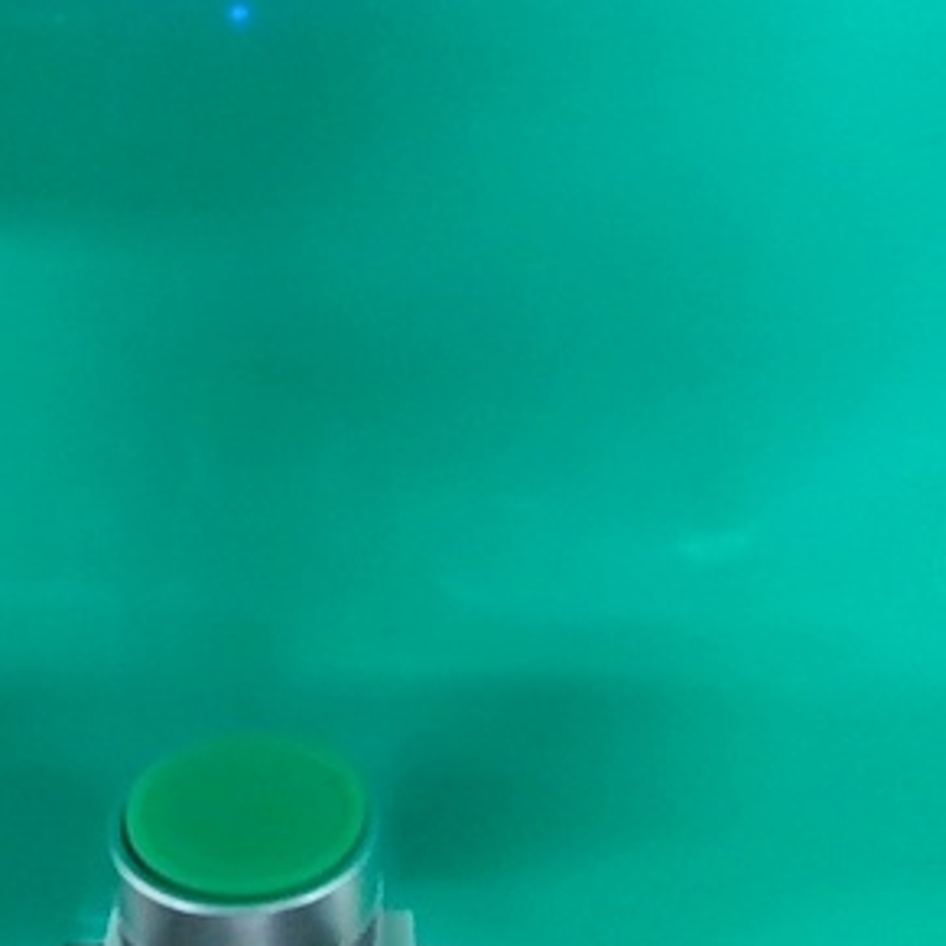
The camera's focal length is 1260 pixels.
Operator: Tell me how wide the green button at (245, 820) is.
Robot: 24 mm
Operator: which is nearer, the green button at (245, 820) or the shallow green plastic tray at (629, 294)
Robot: the green button
